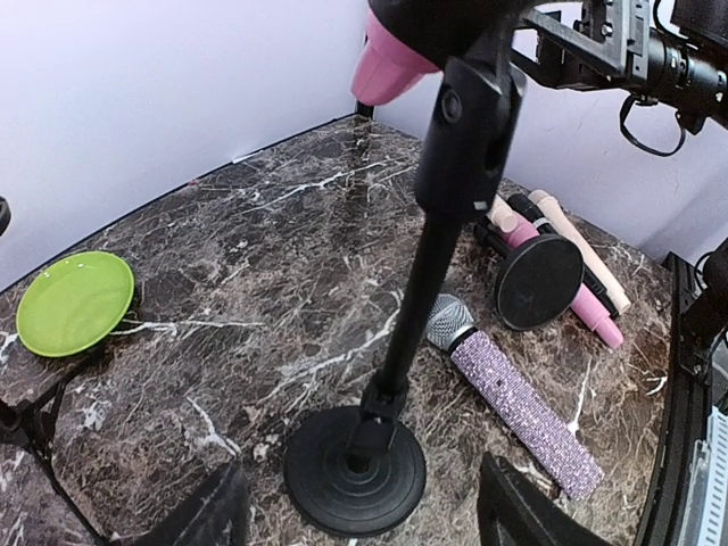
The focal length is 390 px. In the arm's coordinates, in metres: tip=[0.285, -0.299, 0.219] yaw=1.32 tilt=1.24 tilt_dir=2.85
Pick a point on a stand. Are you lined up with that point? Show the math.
Stand: at (355, 471)
Going straight down, the gripper lands: below the image
Offset right in the image ≈ 0.018 m
Offset up in the image ≈ 0.063 m
Image right, in the arm's axes = (cos(yaw), sin(yaw)) = (cos(1.32), sin(1.32)) = (0.248, 0.969)
Image up, in the arm's axes = (-sin(yaw), cos(yaw)) = (-0.969, 0.248)
Move = offset right × image right + offset up × image up = 0.018 × (0.248, 0.969) + 0.063 × (-0.969, 0.248) = (-0.057, 0.033) m
New position = tip + move = (0.285, -0.299) + (-0.057, 0.033) = (0.228, -0.266) m
Length of the move = √((-0.057)² + 0.033²) = 0.066 m
Lined up (within 0.02 m)? 0.066 ≥ 0.02, so no
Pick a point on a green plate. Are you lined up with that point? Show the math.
Green plate: at (76, 300)
Going straight down, the gripper lands: below the image
Offset right in the image ≈ -0.295 m
Offset up in the image ≈ 0.213 m
Image right, in the arm's axes = (cos(yaw), sin(yaw)) = (cos(1.32), sin(1.32)) = (0.248, 0.969)
Image up, in the arm's axes = (-sin(yaw), cos(yaw)) = (-0.969, 0.248)
Move = offset right × image right + offset up × image up = -0.295 × (0.248, 0.969) + 0.213 × (-0.969, 0.248) = (-0.280, -0.233) m
New position = tip + move = (0.285, -0.299) + (-0.280, -0.233) = (0.005, -0.532) m
Length of the move = √((-0.280)² + (-0.233)²) = 0.364 m
Lined up (within 0.02 m)? 0.364 ≥ 0.02, so no
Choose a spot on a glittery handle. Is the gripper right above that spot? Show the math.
Glittery handle: at (547, 437)
Going straight down, the gripper lands: below the image
Offset right in the image ≈ 0.179 m
Offset up in the image ≈ 0.081 m
Image right, in the arm's axes = (cos(yaw), sin(yaw)) = (cos(1.32), sin(1.32)) = (0.248, 0.969)
Image up, in the arm's axes = (-sin(yaw), cos(yaw)) = (-0.969, 0.248)
Move = offset right × image right + offset up × image up = 0.179 × (0.248, 0.969) + 0.081 × (-0.969, 0.248) = (-0.034, 0.194) m
New position = tip + move = (0.285, -0.299) + (-0.034, 0.194) = (0.251, -0.105) m
Length of the move = √((-0.034)² + 0.194²) = 0.197 m
Lined up (within 0.02 m)? 0.197 ≥ 0.02, so no
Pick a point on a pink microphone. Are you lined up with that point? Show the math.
Pink microphone: at (587, 306)
Going straight down, the gripper lands: below the image
Offset right in the image ≈ 0.298 m
Offset up in the image ≈ 0.244 m
Image right, in the arm's axes = (cos(yaw), sin(yaw)) = (cos(1.32), sin(1.32)) = (0.248, 0.969)
Image up, in the arm's axes = (-sin(yaw), cos(yaw)) = (-0.969, 0.248)
Move = offset right × image right + offset up × image up = 0.298 × (0.248, 0.969) + 0.244 × (-0.969, 0.248) = (-0.163, 0.349) m
New position = tip + move = (0.285, -0.299) + (-0.163, 0.349) = (0.122, 0.050) m
Length of the move = √((-0.163)² + 0.349²) = 0.385 m
Lined up (within 0.02 m)? 0.385 ≥ 0.02, so no
